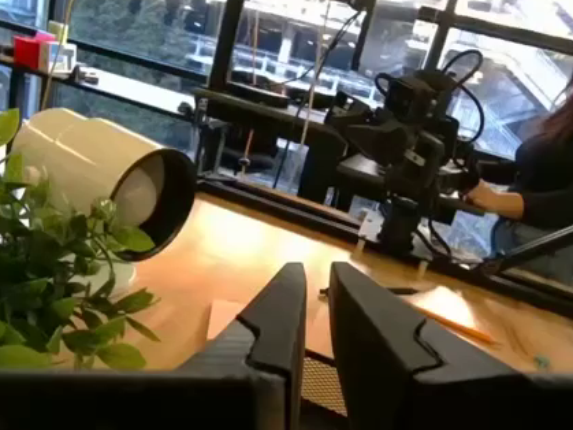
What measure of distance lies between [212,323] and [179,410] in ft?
1.333

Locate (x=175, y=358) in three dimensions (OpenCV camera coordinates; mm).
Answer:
(-92, 118, 365)

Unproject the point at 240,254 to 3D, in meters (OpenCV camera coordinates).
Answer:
(-0.063, 0.053, 0.600)

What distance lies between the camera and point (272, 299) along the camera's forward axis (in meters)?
0.085

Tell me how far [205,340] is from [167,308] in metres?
0.055

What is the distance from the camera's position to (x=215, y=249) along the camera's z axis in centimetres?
59.1

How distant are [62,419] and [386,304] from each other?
60 mm

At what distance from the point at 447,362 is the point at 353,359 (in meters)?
0.026

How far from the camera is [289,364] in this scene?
62mm

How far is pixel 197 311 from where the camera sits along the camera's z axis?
0.442 meters

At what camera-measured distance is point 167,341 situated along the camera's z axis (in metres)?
0.384

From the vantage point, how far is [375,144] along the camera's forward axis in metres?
0.567

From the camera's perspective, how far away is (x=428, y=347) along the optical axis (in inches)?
2.62

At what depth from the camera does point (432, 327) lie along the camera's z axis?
0.238 ft

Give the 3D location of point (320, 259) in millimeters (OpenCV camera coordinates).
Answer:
(50, 66, 661)

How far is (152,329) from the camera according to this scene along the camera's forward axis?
1.288 ft
